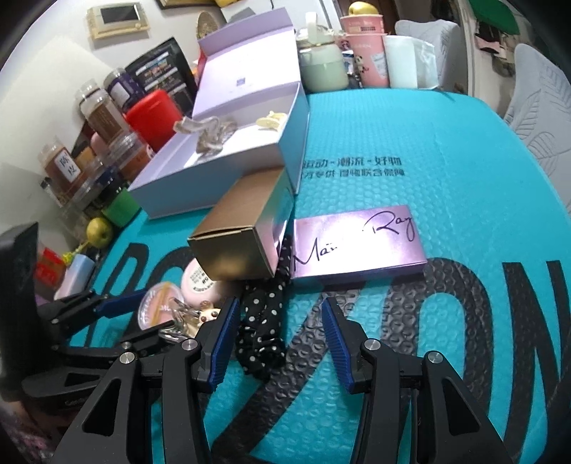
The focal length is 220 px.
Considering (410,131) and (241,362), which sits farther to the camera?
(410,131)

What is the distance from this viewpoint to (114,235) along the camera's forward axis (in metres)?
0.308

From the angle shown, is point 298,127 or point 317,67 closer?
point 298,127

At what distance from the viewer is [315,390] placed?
10.5 centimetres

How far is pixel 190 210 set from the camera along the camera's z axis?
25.1 cm

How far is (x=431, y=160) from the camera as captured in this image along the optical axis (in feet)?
0.589

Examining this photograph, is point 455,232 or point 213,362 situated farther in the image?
point 455,232

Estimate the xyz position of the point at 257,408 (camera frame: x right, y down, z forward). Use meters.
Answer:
(-0.014, 0.101, 0.107)

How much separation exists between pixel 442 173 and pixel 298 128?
6.52 inches

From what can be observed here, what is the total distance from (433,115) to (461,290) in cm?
26.9

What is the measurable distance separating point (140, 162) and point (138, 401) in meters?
0.375

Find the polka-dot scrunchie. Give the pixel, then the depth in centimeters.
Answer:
[262,321], 11.9 centimeters

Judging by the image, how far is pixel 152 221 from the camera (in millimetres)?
275

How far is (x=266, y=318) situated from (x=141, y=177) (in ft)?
0.905

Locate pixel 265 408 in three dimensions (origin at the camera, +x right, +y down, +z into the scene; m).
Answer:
(-0.009, 0.099, 0.106)

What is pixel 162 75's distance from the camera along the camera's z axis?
1.086 ft

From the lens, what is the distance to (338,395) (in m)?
0.100

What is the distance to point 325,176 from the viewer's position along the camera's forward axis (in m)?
0.210
